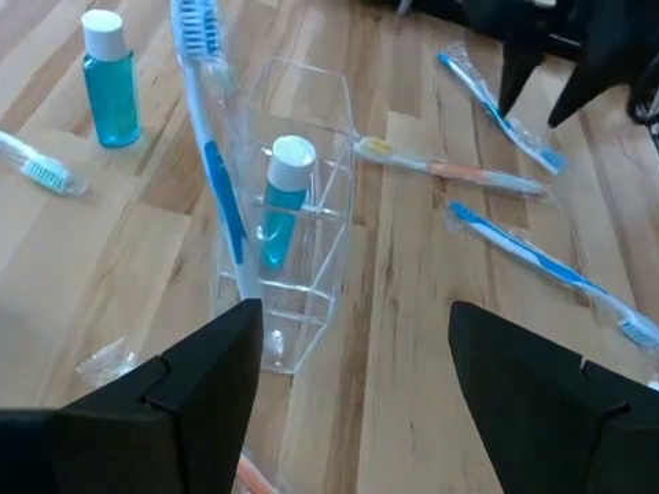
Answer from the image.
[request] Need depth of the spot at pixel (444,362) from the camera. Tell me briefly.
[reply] Roughly 0.291 m.
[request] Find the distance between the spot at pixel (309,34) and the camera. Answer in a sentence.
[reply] I'd say 0.459 m.
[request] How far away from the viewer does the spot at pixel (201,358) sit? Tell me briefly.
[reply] Around 0.073 m.
